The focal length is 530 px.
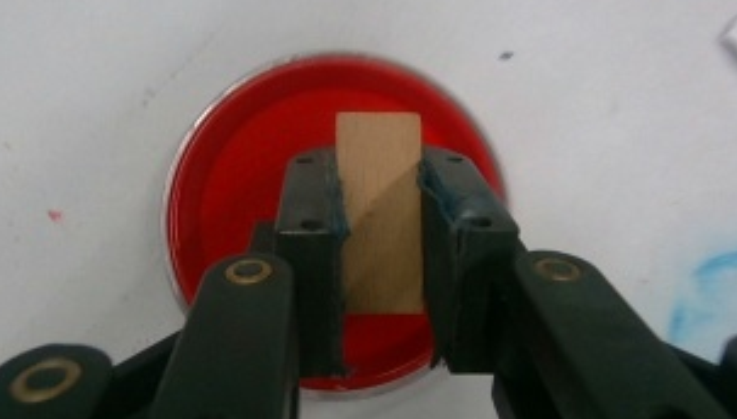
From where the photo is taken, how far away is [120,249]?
0.131 metres

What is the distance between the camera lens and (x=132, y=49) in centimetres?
13.7

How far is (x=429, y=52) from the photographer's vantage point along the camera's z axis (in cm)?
14.0

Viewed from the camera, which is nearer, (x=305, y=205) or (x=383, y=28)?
(x=305, y=205)

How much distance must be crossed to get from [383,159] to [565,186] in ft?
0.213

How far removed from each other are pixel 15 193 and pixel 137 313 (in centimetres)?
4.5

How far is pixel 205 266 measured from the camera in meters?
0.119

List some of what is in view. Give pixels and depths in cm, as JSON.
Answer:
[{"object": "small wooden block", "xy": [380, 210], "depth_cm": 9.4}, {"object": "round red dish", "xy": [234, 191], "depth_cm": 12.2}]

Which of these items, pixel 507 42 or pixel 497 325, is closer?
pixel 497 325

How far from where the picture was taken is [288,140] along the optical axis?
0.125 meters

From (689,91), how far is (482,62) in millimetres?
54

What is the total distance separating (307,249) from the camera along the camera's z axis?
78mm

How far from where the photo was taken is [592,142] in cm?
13.9

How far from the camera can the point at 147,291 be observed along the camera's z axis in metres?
0.130

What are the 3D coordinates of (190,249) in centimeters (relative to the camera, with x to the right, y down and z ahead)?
(-4.0, 0.9, 11.8)

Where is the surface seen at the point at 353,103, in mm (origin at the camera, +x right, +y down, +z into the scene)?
(-4, -25, 125)

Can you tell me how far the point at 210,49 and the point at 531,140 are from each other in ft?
0.284
